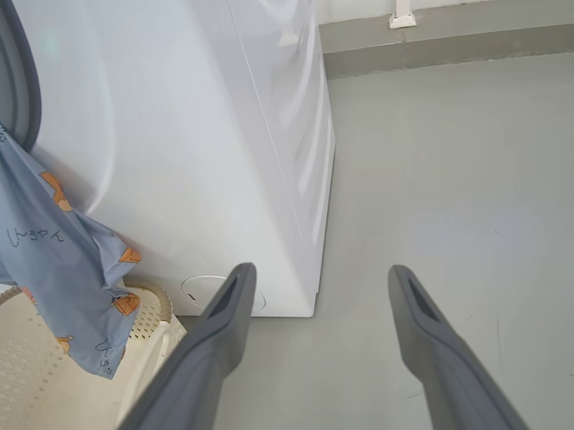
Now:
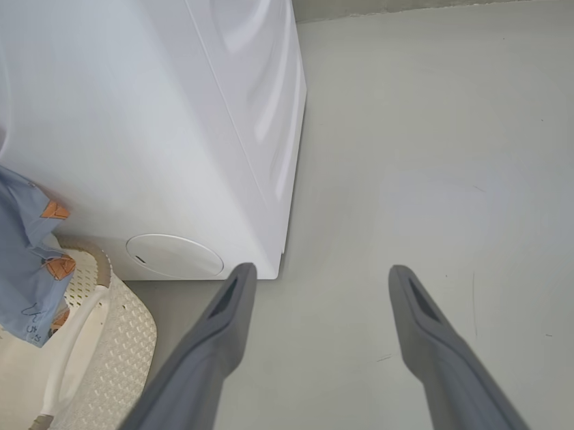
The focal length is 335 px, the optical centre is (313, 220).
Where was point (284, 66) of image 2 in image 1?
[319, 125]
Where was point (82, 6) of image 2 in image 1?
[184, 106]
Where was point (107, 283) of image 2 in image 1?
[169, 319]
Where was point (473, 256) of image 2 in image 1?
[497, 299]
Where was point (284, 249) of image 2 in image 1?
[318, 289]
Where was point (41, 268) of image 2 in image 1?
[111, 305]
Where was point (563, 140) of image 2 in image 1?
out of view
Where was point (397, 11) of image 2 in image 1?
[417, 66]
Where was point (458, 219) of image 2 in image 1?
[482, 264]
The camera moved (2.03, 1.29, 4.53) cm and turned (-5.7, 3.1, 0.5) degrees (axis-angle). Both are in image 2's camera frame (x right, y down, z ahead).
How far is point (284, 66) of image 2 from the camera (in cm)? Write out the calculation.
Same point in image 1: (319, 125)
Lens distortion: small
Without the rotation = (319, 125) rotated by (5.7, -3.1, -0.5) degrees = (300, 88)
Shift in y = 88 - 66 = 22 px
Pixels from centre = 88 - 220 = -132 px
Depth = (focal length * move down - pixels from centre * move ahead) / shift = (335 * 1.29 - (-132) * 4.53) / 22 = (432.15 - (-597.96)) / 22 = 1030.11 / 22 = 46.8 cm
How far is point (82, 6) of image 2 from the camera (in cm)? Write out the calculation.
Same point in image 1: (184, 106)
Lens distortion: too large to triangulate
Estimated depth ~ 16.9 cm
